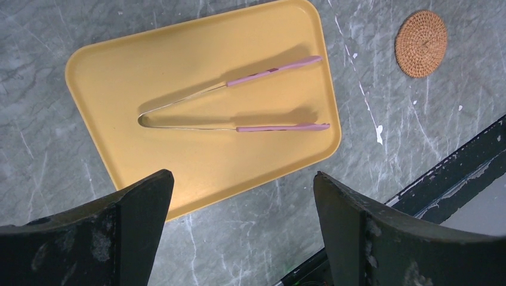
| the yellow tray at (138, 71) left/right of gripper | left |
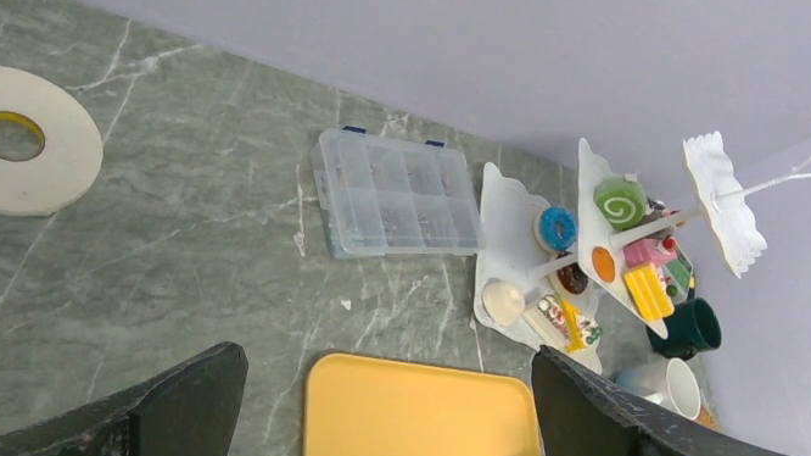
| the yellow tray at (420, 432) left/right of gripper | right |
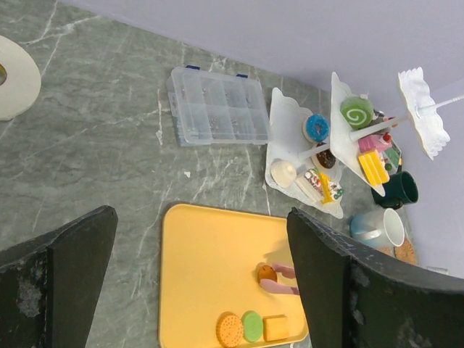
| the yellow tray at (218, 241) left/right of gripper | right |
